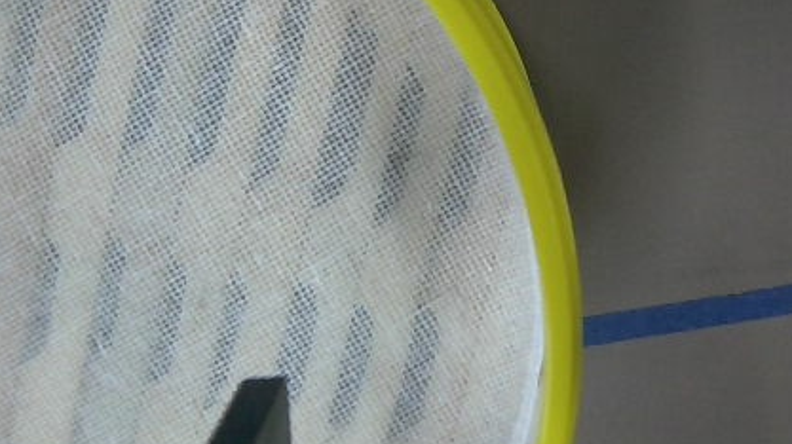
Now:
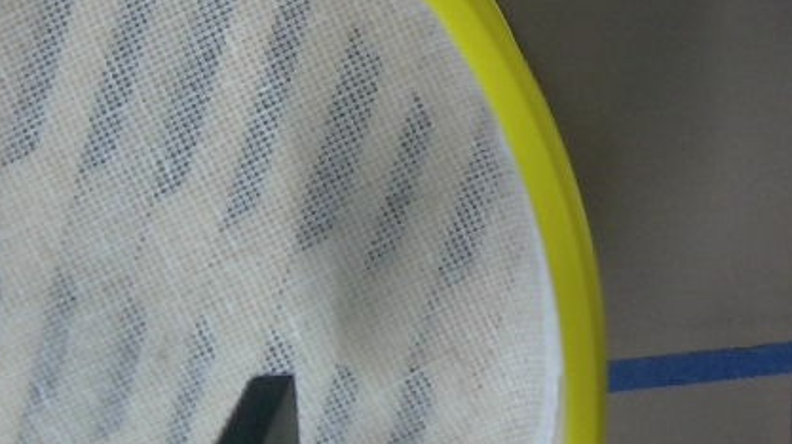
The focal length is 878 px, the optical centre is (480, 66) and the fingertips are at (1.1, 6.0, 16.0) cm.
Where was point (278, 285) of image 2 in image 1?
[298, 237]
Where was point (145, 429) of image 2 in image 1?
[190, 371]
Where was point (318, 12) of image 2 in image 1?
out of view
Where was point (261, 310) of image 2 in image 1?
[285, 260]
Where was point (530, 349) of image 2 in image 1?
[522, 282]
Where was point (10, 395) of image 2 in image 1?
[72, 347]
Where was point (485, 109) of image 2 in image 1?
[468, 75]
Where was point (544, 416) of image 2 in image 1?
[536, 339]
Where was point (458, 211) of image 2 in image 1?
[452, 165]
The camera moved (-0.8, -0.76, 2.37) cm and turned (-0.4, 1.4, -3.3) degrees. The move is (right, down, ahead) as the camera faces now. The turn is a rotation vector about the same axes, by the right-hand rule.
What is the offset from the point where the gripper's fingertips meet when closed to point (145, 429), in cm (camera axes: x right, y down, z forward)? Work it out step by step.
In image 1: (190, 371)
Lens distortion: small
With the camera's turn undone = (190, 371) rotated by (0.4, -1.4, 3.3) degrees = (150, 349)
Shift in y = 349 - 429 = -80 px
Pixels from centre = 349 - 66 = 283 px
Depth = (focal length * move down - pixels from centre * move ahead) / shift = (878 * (-0.76) - 283 * 2.37) / (-80) = (-667.28 - 670.71) / (-80) = -1337.99 / (-80) = 16.7 cm
Right of the camera = (x - centre x) * depth / focal length = (145 - 480) * 16.7 / 878 = -6.4 cm
Down from the camera = (y - centre y) * depth / focal length = (429 - 66) * 16.7 / 878 = 6.9 cm
Offset = (right, down, depth) - fingertips = (-6.4, 6.9, 16.7) - (1.1, 6.0, 16.0) = (-7.5, 0.9, 0.7) cm
Is that point where the fingertips would close? no
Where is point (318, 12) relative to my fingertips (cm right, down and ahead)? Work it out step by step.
In image 1: out of view, so can't triangulate
Estimated depth ~ 16.1 cm
Right of the camera = (x - centre x) * depth / focal length = (318 - 480) * 16.1 / 878 = -3.0 cm
Down from the camera = (y - centre y) * depth / focal length = (12 - 66) * 16.1 / 878 = -1.0 cm
Offset = (right, down, depth) - fingertips = (-3.0, -1.0, 16.1) - (1.1, 6.0, 16.0) = (-4.1, -7.0, 0.1) cm
Is that point where the fingertips would close? no
